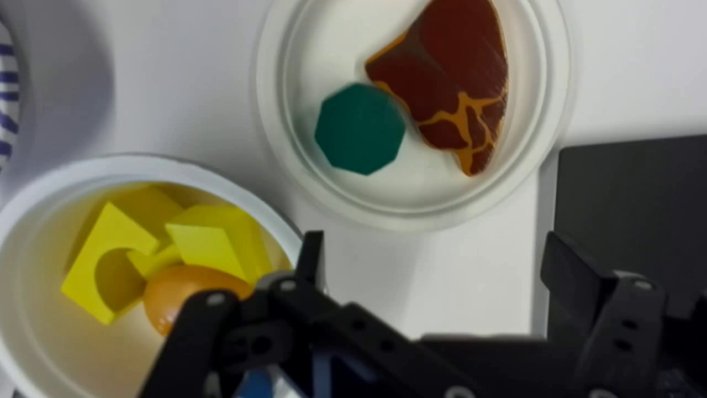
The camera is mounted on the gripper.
Q: Would you mind estimating how wide the green block at (359, 131) is? Roughly is fine.
A: roughly 4 centimeters
Q: What's the z-distance of the white plate at (418, 195) from the camera? Roughly is fine.
A: roughly 23 centimeters
Q: From this vantage point, how far off is the green block at (359, 131)? Roughly is fine.
A: roughly 20 centimeters
